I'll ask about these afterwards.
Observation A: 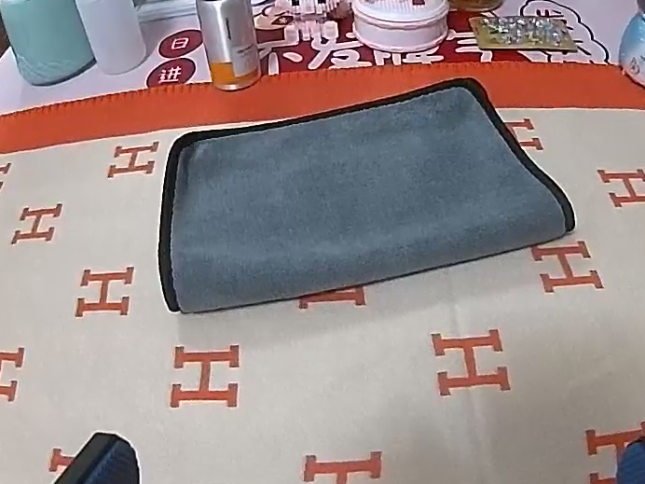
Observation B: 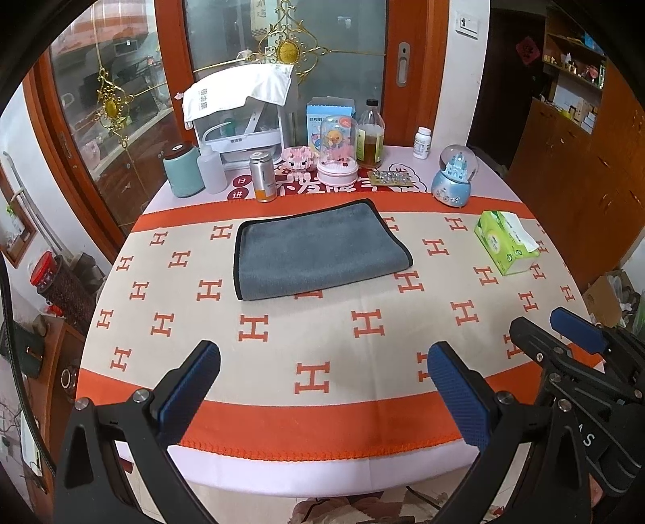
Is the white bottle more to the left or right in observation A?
Left
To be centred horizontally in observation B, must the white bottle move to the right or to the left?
Left
